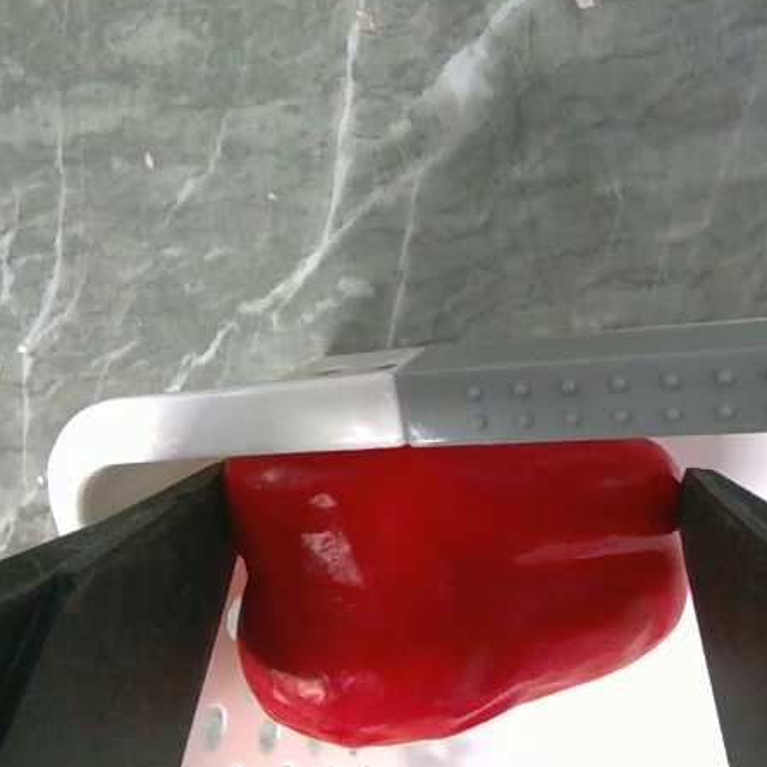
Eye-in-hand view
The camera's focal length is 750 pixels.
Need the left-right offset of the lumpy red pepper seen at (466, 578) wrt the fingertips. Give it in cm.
0.1cm right
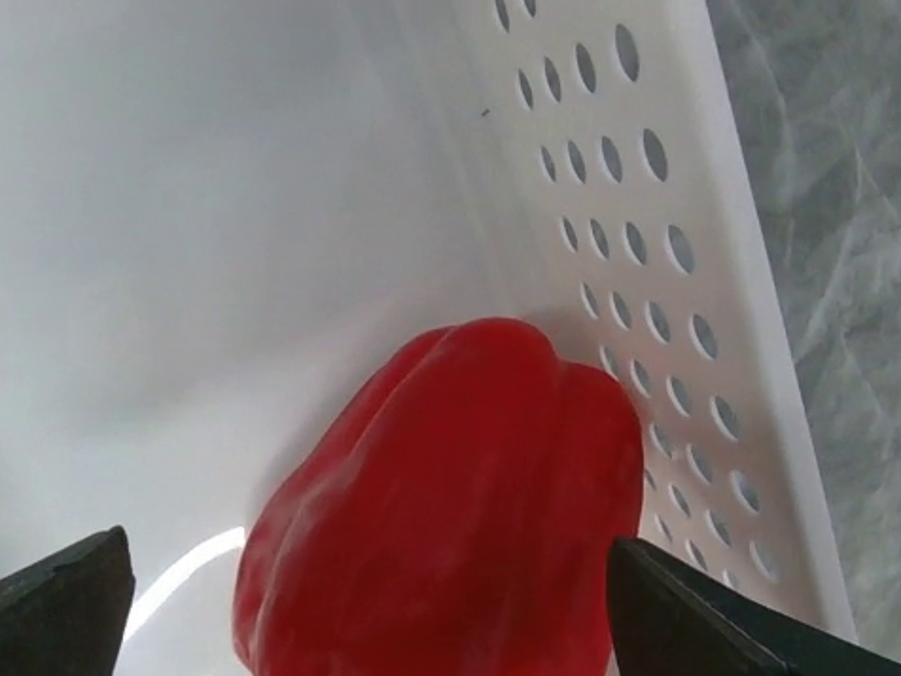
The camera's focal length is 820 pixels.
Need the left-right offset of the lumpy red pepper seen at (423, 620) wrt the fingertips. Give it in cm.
0.9cm right
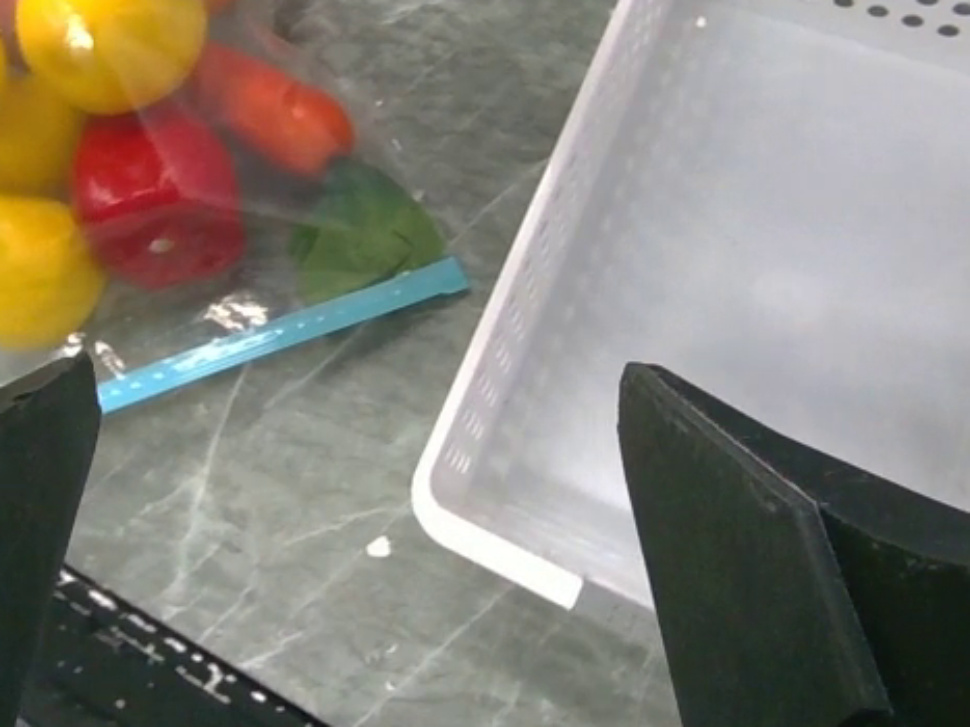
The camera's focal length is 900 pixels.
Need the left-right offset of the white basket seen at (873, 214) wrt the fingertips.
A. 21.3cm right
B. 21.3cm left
A.
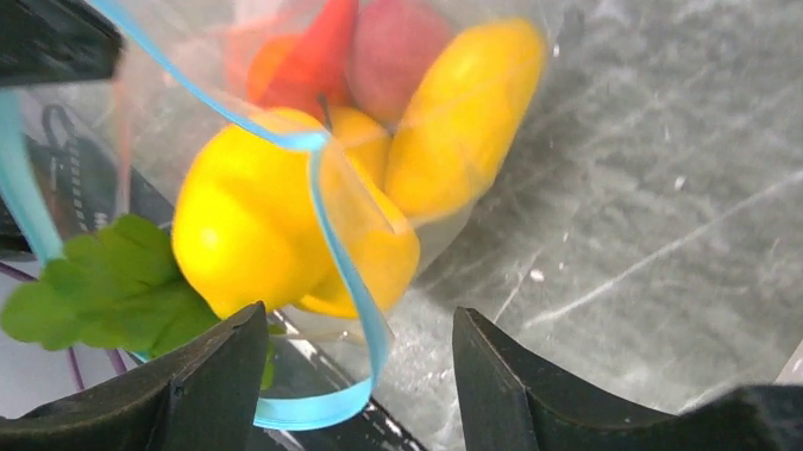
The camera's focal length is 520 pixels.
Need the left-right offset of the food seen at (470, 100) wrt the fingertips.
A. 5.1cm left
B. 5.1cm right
B.
